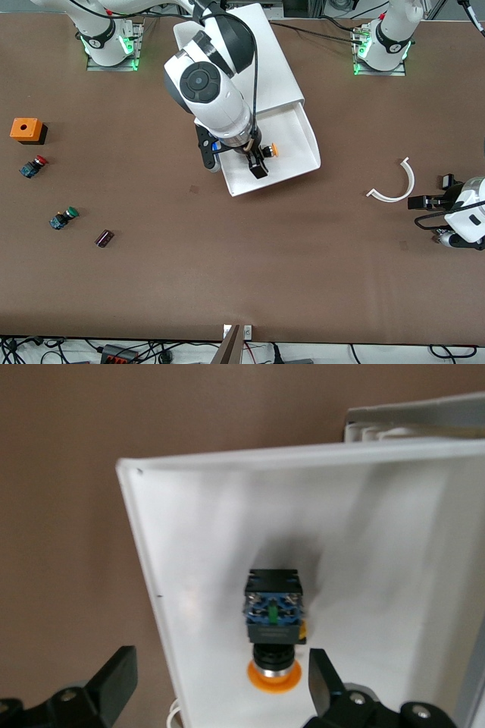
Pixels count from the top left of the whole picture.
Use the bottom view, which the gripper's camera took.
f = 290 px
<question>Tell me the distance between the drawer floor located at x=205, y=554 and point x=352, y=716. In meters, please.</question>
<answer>Approximately 0.139 m.</answer>
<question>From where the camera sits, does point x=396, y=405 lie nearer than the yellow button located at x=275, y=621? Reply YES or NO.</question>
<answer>NO</answer>
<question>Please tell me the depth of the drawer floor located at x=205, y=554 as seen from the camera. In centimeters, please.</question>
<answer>I'd estimate 20.8 cm.</answer>
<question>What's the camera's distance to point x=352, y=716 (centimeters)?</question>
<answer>Roughly 9.5 cm from the viewpoint.</answer>
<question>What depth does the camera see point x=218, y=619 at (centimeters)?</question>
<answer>About 23.3 cm from the camera.</answer>
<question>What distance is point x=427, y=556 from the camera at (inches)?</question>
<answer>The depth is 7.4 in.</answer>
